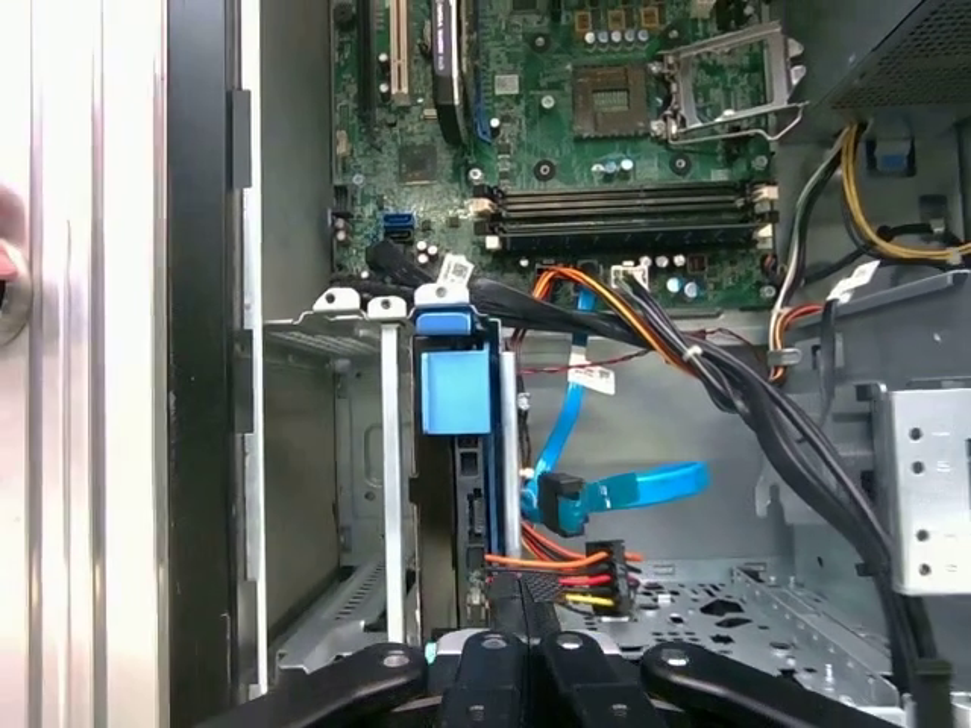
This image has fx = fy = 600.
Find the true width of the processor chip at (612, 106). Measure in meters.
0.040
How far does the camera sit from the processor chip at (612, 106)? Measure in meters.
0.334
